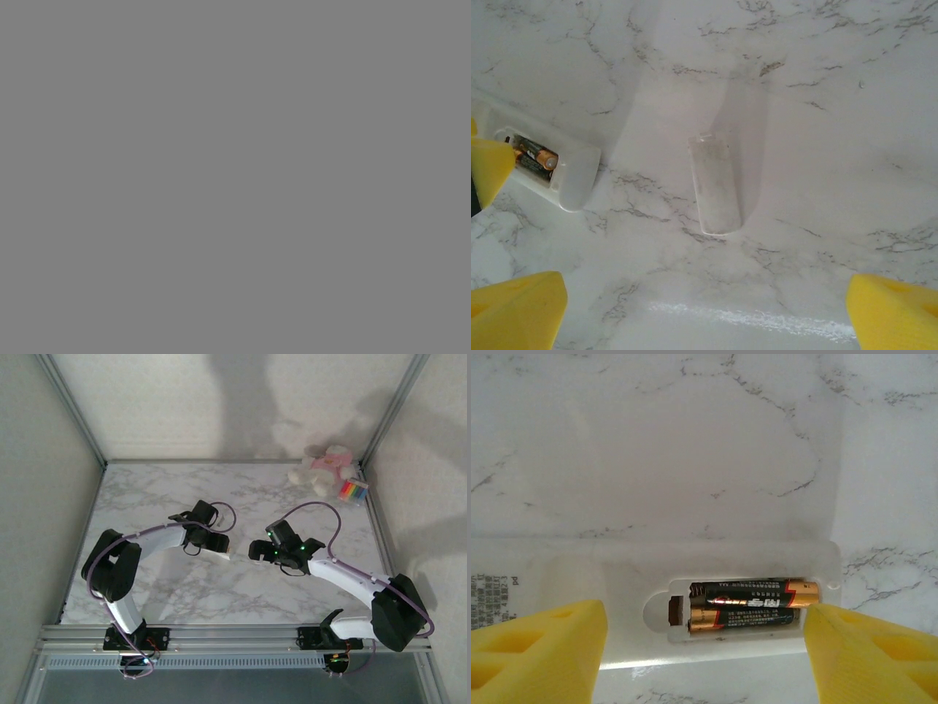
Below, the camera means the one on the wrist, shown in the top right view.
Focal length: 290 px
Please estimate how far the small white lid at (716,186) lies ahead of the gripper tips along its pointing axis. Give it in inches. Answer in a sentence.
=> The forward offset of the small white lid at (716,186) from the gripper's fingertips along the gripper's axis is 3.3 in.
